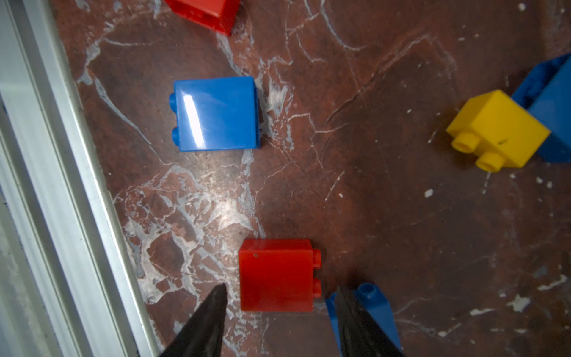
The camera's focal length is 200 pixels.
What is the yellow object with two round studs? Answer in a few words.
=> A toy building brick
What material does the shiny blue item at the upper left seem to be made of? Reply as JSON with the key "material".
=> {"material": "plastic"}
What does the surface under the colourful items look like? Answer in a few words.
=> Brown marble-look surface with pale veins
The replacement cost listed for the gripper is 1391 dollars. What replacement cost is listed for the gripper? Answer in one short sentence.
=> The listed replacement cost is 1391 dollars.
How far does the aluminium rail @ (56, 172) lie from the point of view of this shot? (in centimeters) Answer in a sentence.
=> Relative to the camera, the aluminium rail @ (56, 172) sits at a depth of 11.8 cm.
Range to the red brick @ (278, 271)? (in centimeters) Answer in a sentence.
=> The red brick @ (278, 271) is at a depth of 10.4 cm.
